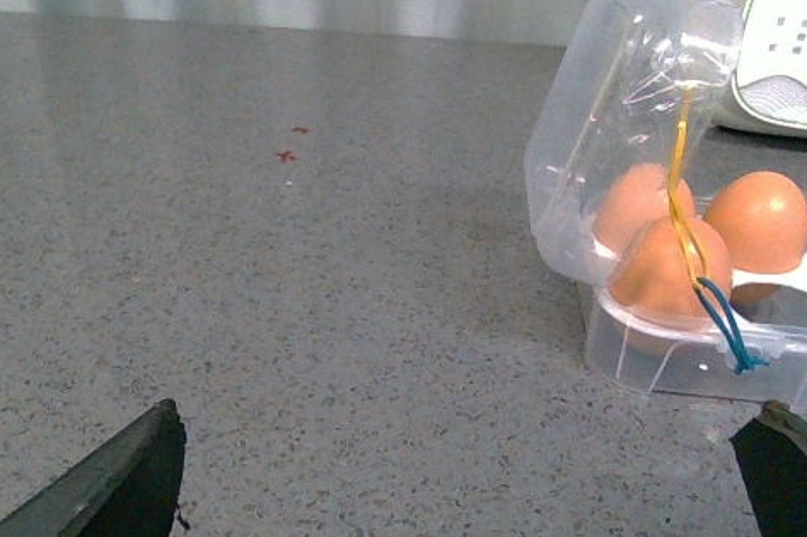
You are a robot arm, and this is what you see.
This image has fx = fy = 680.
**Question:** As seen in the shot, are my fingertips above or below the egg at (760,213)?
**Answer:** Below.

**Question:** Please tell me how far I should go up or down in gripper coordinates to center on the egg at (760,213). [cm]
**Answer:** Down 4.4 centimetres.

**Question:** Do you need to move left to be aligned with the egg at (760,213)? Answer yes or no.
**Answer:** No.

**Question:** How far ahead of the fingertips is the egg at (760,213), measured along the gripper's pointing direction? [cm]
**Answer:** 17.4 centimetres.

